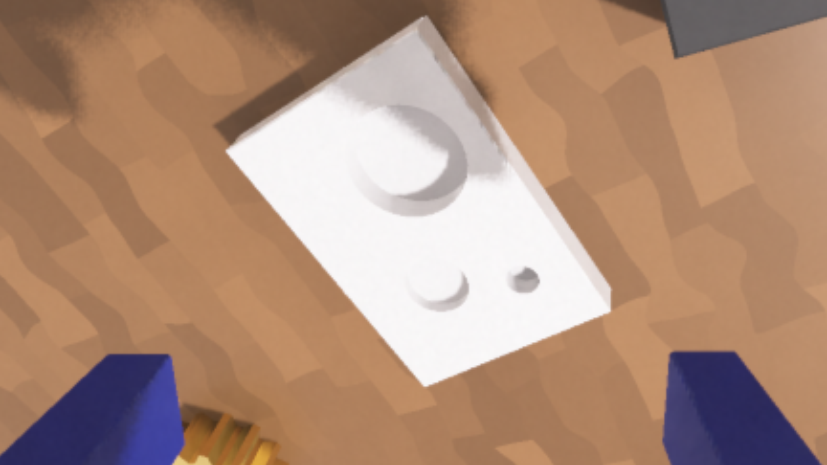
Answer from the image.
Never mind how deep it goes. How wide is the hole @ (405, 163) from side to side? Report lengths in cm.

Around 3 centimeters.

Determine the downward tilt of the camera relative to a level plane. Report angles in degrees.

Around 55°.

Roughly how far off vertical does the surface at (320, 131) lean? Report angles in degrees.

Around 90°.

